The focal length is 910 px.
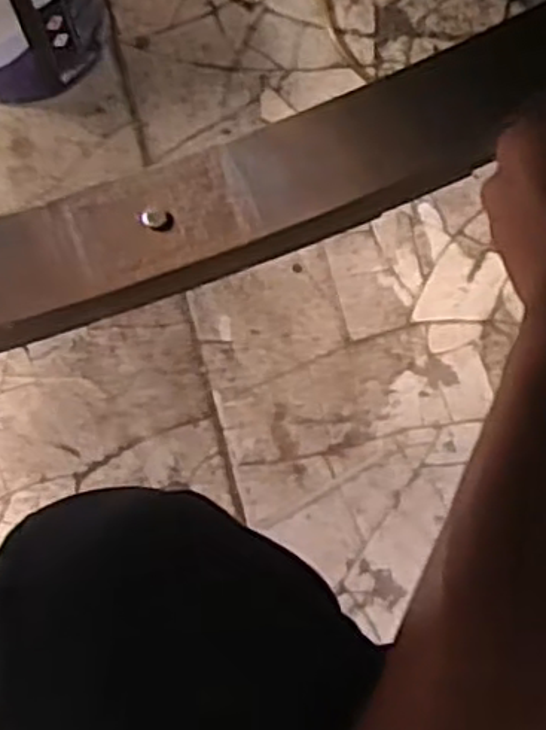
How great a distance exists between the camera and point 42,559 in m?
0.301

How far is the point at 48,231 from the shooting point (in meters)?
0.473

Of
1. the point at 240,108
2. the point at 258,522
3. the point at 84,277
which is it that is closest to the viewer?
the point at 84,277

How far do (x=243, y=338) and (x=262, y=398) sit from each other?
1.96 inches

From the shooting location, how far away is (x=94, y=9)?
714 mm

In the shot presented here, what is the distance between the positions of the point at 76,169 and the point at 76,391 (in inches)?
7.16

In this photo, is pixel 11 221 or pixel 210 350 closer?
pixel 11 221

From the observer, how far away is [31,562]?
0.300 metres

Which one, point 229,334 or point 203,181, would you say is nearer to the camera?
point 203,181

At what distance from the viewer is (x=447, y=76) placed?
1.606ft

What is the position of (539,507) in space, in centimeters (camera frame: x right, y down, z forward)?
(8.8, 4.6, 31.2)

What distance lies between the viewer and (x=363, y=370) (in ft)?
2.357

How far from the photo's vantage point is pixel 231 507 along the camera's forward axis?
69.2 centimetres

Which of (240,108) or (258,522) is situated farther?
(240,108)

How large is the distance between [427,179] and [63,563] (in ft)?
1.013

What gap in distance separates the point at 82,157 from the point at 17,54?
0.319 feet

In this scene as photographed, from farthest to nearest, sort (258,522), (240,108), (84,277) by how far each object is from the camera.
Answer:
(240,108) > (258,522) > (84,277)

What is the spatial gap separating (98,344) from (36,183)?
146mm

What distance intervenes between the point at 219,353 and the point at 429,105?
0.951 feet

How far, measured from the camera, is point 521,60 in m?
0.480

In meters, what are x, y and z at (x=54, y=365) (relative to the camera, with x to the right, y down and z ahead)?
(-0.171, -0.001, 0.710)

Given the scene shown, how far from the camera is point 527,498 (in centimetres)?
31.3

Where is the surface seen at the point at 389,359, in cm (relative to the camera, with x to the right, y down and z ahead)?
(9.0, -0.6, 72.2)
